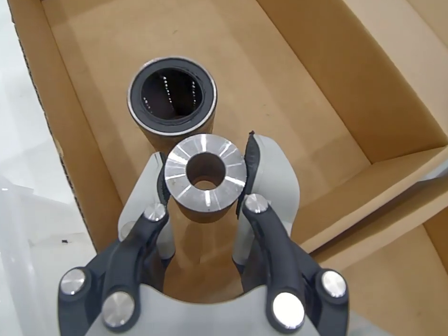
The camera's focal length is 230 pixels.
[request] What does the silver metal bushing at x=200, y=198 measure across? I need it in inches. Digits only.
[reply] 1.5
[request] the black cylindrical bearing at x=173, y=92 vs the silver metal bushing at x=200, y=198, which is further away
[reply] black cylindrical bearing
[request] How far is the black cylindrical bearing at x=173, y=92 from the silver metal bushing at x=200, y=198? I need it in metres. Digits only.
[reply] 0.072
